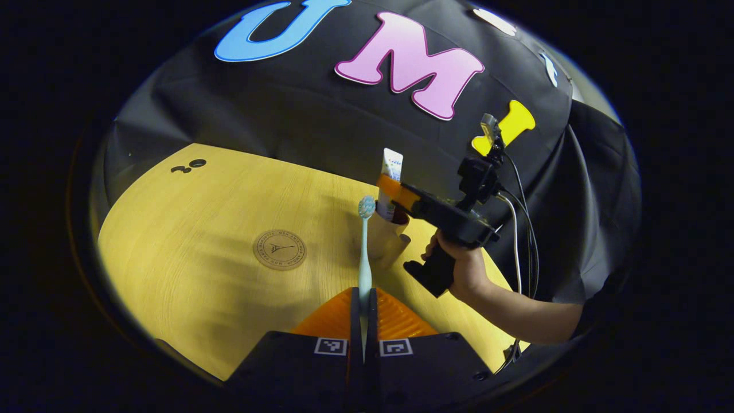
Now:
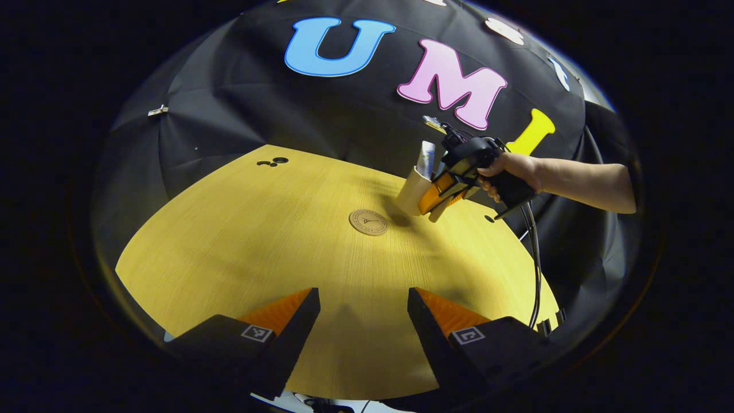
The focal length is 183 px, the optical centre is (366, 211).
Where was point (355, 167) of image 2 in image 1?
[285, 166]
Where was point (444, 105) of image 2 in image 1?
[397, 88]
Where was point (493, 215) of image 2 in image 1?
hidden
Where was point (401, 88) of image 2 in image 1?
[341, 66]
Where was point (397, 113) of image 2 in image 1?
[335, 98]
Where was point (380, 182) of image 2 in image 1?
[312, 186]
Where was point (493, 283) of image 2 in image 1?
[453, 316]
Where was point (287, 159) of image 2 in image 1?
[205, 161]
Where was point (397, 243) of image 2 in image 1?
[314, 282]
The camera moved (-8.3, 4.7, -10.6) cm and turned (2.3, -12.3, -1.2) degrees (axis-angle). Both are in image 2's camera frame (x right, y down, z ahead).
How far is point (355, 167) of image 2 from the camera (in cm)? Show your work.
Match in image 1: (285, 166)
Lens distortion: too large to triangulate
Estimated depth ≈ 63.2 cm
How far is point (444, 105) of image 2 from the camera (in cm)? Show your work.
Match in image 1: (397, 88)
Lens distortion: too large to triangulate
Estimated depth ≈ 45.4 cm
